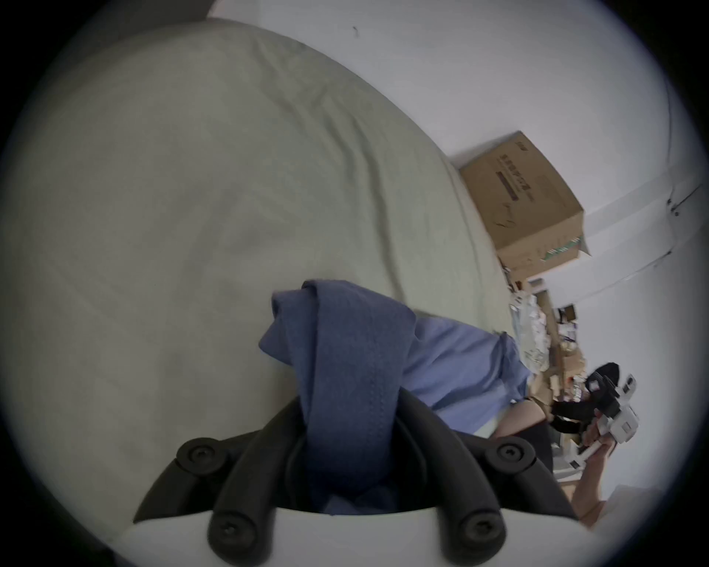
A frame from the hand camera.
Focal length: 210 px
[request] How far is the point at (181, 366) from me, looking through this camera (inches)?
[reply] Estimated at 4 inches.
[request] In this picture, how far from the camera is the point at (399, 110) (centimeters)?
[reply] The depth is 75 centimeters.
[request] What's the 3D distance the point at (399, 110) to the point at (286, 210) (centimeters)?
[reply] Estimated: 98 centimeters.
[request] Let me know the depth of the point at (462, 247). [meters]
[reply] About 0.44 meters from the camera.
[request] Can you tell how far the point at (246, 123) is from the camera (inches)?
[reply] The point at (246, 123) sits about 7 inches away.
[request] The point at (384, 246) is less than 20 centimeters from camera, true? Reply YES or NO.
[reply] NO
